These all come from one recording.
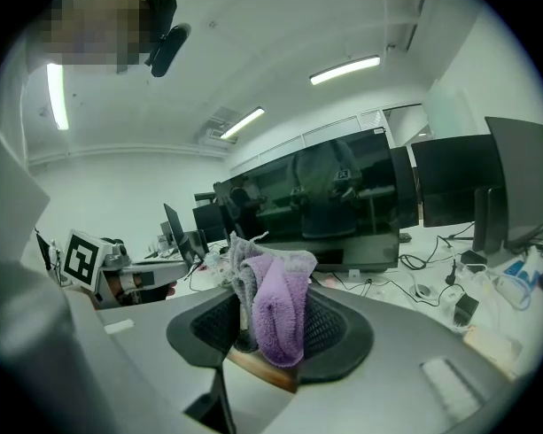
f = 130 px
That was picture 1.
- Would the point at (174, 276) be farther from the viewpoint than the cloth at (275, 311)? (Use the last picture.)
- Yes
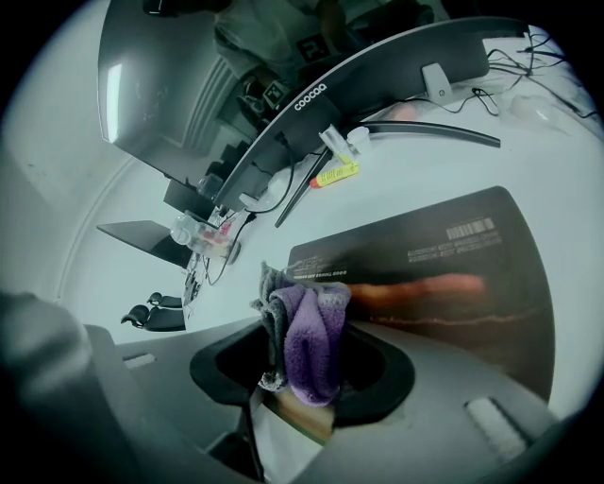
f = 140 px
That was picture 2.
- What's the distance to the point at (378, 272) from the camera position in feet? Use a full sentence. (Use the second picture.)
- From the lens, the point at (378, 272) is about 0.3 feet away.
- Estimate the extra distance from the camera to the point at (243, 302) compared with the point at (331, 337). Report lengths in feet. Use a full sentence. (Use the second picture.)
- Depth-wise, the point at (243, 302) exceeds the point at (331, 337) by 0.5 feet.
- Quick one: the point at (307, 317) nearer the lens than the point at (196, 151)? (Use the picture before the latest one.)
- Yes
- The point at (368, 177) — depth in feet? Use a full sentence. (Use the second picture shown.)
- The point at (368, 177) has a depth from the camera of 0.5 feet.
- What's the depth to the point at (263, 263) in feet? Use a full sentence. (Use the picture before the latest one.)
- The point at (263, 263) sits 0.3 feet from the camera.
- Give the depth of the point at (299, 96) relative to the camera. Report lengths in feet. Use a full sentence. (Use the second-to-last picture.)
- The image puts the point at (299, 96) at a depth of 7.8 feet.
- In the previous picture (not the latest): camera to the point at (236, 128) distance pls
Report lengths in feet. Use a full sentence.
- The z-distance from the camera to the point at (236, 128) is 8.4 feet.
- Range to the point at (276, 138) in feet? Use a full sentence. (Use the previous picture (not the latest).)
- The point at (276, 138) sits 9.8 feet from the camera.
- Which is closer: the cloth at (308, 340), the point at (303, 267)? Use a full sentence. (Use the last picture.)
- When the cloth at (308, 340) and the point at (303, 267) are compared by distance to the camera, the closer is the cloth at (308, 340).
